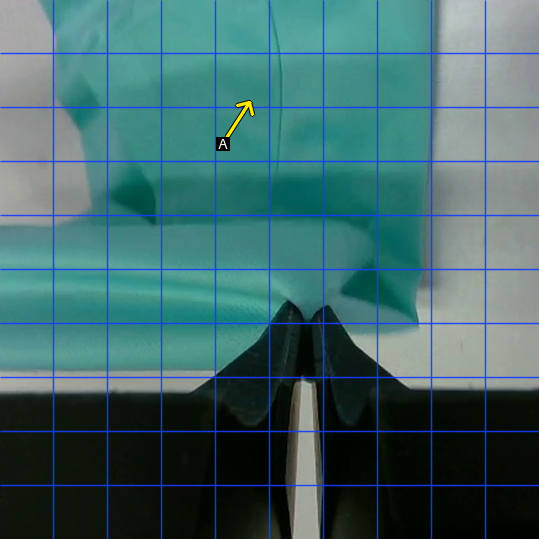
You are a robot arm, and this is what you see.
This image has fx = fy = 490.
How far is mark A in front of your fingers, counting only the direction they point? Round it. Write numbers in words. sixteen centimetres
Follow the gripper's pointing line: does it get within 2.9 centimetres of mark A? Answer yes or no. no
